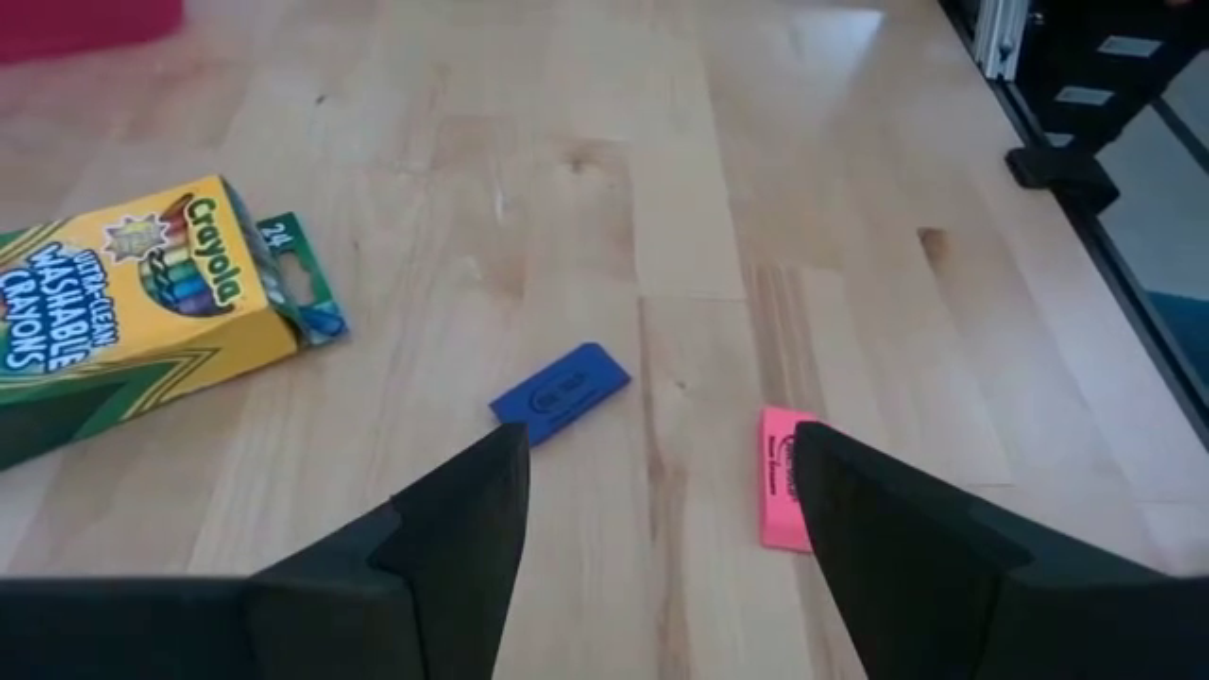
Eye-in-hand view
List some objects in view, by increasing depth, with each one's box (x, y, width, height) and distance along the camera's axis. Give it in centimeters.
- yellow crayon box: [0, 176, 346, 292]; 19.1 cm
- blue eraser: [491, 342, 140, 104]; 21.8 cm
- black metal bracket: [1005, 147, 115, 66]; 32.8 cm

